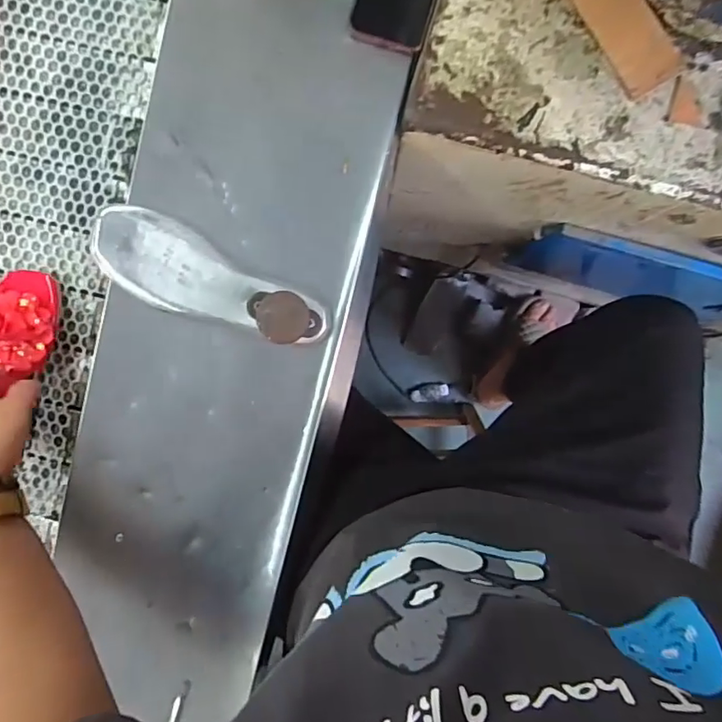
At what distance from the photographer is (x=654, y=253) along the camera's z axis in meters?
0.711

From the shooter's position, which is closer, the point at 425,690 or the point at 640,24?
the point at 425,690

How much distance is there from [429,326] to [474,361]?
13.5 cm

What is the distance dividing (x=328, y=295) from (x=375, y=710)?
0.361 metres

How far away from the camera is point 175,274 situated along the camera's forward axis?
0.516 m

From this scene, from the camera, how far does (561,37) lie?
0.532 m

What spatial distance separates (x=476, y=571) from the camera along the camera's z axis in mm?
424

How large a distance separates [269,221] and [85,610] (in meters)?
0.463

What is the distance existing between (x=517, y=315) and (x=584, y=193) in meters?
0.609

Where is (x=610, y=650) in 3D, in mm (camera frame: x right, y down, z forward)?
(142, 167, 315)

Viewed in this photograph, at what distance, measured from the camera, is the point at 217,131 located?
0.519 m

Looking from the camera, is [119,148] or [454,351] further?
[454,351]

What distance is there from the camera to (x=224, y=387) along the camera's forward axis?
1.801 feet

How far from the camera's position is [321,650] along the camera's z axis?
0.345 meters

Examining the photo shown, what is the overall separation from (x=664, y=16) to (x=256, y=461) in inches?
23.33

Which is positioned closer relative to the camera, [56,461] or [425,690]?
[425,690]

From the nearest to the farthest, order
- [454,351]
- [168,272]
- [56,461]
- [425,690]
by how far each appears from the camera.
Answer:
[425,690] → [168,272] → [56,461] → [454,351]

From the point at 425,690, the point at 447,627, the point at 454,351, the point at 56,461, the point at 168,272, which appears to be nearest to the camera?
the point at 425,690

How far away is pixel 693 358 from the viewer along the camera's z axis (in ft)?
2.284

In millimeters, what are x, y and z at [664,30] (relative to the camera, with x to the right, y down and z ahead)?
(289, -319, 531)

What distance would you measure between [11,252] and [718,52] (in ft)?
2.476

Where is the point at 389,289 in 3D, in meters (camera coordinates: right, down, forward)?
(0.061, -0.169, 1.252)

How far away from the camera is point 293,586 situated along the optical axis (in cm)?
57.1
